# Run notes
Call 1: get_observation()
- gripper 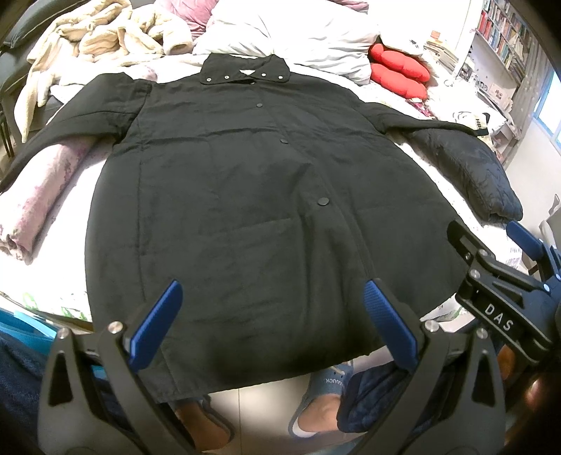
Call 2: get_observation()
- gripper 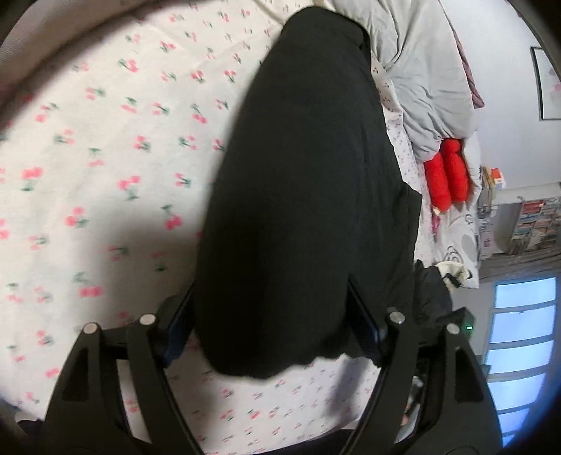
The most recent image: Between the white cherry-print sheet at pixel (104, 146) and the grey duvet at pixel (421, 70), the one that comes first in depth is the white cherry-print sheet.
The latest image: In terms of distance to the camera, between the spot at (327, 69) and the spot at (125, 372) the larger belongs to the spot at (327, 69).
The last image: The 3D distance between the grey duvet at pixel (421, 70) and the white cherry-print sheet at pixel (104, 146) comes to 850 millimetres.
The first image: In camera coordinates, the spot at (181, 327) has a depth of 174 millimetres.
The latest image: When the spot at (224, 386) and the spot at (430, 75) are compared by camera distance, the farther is the spot at (430, 75).
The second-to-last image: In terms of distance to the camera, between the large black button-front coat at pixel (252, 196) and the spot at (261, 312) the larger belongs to the large black button-front coat at pixel (252, 196).
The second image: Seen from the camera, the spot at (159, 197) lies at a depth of 126 millimetres.
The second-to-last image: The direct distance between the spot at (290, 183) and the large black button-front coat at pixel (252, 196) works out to 55 millimetres.
